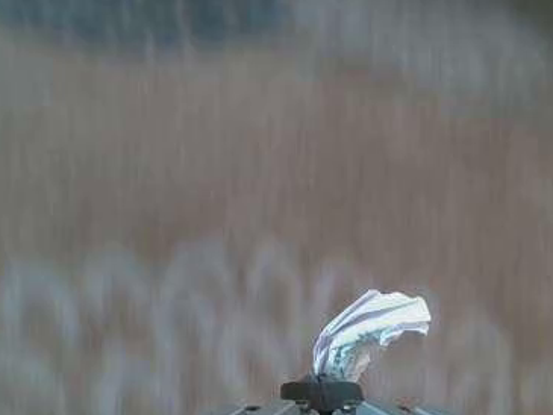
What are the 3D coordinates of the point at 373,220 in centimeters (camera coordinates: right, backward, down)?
(6.9, -41.8, 1.0)

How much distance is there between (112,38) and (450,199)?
0.32 metres

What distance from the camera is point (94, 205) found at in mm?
371

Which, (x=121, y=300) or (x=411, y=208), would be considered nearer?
(x=121, y=300)

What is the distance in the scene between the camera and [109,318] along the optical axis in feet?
1.01

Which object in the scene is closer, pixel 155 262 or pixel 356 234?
pixel 155 262

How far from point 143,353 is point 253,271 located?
0.09 meters

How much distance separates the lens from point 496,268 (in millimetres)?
406

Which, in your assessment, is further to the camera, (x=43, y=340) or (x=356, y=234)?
(x=356, y=234)

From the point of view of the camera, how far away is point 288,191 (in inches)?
16.70

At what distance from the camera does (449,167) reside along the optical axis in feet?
1.62

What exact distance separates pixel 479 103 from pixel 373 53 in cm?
12.1

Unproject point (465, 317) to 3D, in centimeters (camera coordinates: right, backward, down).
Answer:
(11.9, -36.5, 6.9)

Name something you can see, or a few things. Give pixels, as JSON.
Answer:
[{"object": "white paper scrap", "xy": [371, 327]}]

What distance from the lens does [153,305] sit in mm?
322

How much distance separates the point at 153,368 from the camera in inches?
11.42

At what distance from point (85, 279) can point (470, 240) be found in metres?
0.27

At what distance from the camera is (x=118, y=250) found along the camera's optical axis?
0.35 metres
